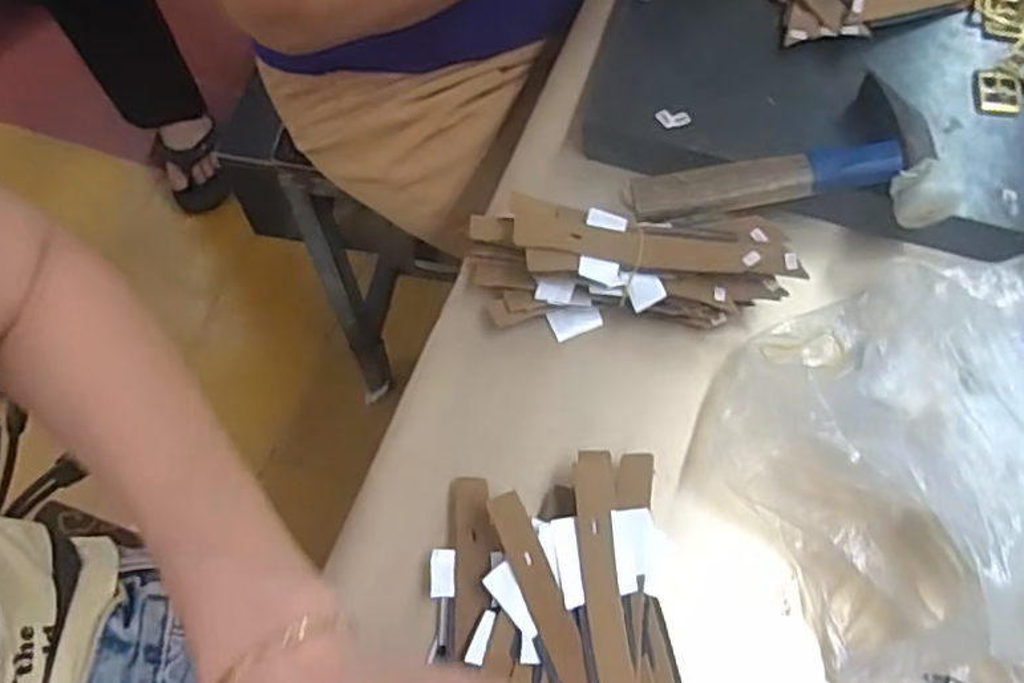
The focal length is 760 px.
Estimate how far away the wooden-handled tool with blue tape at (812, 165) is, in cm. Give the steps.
Edge pixels: (635, 217), (902, 98)
Real size ≈ 15.5 cm
Apparent size = √((902 − 635)² + (217 − 98)²) = 292 px
Distance from the camera = focal length × real size / apparent size = 760 × 15.5 / 292 = 40.3 cm
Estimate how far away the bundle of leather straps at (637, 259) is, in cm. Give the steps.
Edge pixels: (472, 247), (808, 278)
Real size ≈ 17.4 cm
Apparent size = √((808 − 472)² + (278 − 247)²) = 337 px
Distance from the camera = focal length × real size / apparent size = 760 × 17.4 / 337 = 39.2 cm
